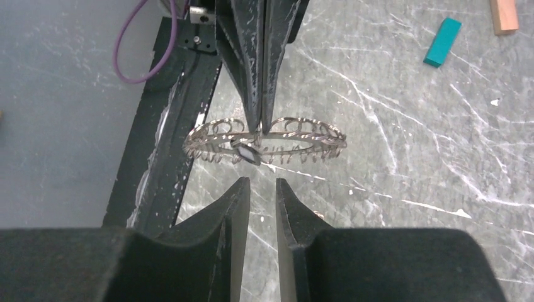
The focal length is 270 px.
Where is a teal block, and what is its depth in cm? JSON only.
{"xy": [449, 28], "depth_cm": 42.4}
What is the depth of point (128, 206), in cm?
44.6
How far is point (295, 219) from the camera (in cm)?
8.8
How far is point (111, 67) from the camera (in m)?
0.48
